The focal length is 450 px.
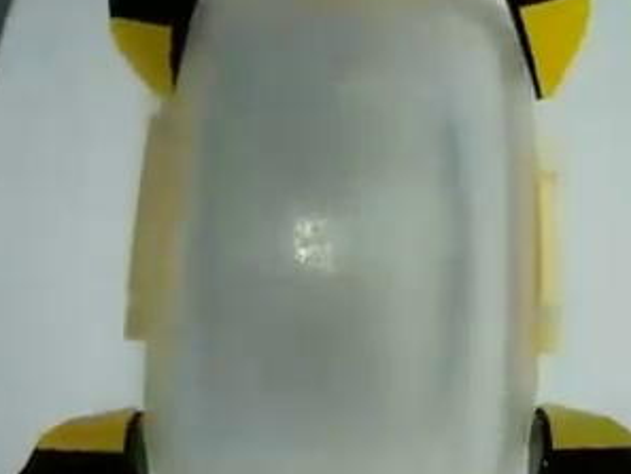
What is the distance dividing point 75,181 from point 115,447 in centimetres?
13.9

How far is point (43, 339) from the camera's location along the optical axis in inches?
6.78

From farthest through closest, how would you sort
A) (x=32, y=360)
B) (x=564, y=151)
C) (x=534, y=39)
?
(x=564, y=151) → (x=32, y=360) → (x=534, y=39)

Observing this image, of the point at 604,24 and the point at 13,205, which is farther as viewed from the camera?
the point at 604,24

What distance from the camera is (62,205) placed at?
0.181 metres

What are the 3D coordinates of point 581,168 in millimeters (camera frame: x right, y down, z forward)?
(129, -31, 190)

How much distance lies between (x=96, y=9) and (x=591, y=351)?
30.2 centimetres

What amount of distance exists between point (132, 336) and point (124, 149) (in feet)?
0.267

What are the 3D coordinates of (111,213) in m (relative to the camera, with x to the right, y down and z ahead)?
(-0.089, -0.009, 0.181)

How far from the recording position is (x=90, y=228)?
0.590 feet

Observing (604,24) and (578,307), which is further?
(604,24)

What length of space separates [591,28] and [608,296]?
0.152 meters

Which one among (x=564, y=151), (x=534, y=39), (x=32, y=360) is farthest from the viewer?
(x=564, y=151)

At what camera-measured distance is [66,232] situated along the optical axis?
17.9 centimetres

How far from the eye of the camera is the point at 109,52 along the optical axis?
0.629 ft

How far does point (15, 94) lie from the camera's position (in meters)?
0.188

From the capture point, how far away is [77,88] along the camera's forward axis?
189 mm

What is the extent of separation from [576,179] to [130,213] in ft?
0.676

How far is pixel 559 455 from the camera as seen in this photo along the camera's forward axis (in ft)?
0.248

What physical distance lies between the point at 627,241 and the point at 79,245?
260mm

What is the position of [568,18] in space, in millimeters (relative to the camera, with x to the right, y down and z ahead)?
(62, -53, 88)

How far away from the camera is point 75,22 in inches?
7.63

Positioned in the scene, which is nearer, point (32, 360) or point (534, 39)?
point (534, 39)
